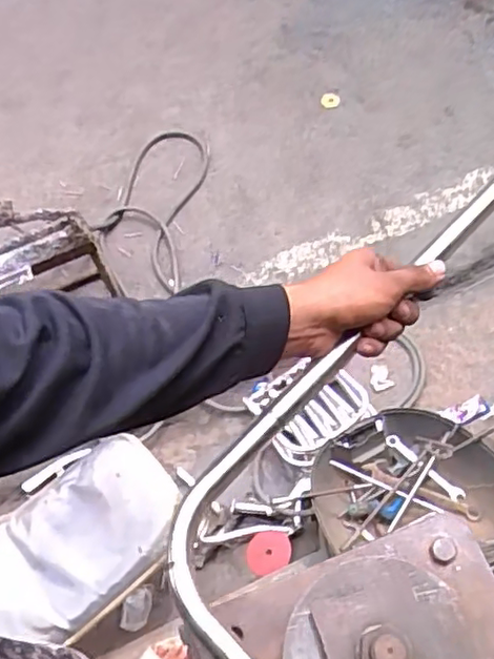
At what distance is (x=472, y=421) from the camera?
160.0cm

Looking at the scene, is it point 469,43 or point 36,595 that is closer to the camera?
point 36,595

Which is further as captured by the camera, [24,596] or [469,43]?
[469,43]

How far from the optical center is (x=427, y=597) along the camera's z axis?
0.424 meters

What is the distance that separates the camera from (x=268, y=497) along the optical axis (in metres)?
1.547

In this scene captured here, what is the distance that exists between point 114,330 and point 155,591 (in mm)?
1236

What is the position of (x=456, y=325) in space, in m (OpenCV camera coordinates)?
(0.559, -0.011, 1.745)

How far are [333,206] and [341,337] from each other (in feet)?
4.608

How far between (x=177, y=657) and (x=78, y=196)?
4.247 ft

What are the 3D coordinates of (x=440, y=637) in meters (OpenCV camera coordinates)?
(0.124, 0.197, 0.408)

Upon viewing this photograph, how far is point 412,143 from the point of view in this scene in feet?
6.476

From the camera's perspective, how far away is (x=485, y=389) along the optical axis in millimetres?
1654

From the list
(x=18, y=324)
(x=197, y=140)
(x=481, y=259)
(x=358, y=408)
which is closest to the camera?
(x=18, y=324)

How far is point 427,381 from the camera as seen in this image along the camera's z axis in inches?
66.20

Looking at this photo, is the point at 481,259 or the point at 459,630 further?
the point at 481,259

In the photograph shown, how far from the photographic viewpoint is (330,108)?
2.034 metres

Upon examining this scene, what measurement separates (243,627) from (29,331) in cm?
27.3

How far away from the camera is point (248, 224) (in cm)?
179.4

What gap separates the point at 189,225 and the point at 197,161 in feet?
0.685

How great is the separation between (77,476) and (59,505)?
0.214ft

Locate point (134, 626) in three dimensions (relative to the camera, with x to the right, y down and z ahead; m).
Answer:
(-0.247, 0.651, 1.444)

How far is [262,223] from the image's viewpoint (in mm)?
1805

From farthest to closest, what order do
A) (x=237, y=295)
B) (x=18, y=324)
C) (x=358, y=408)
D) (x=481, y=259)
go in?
(x=481, y=259), (x=358, y=408), (x=237, y=295), (x=18, y=324)
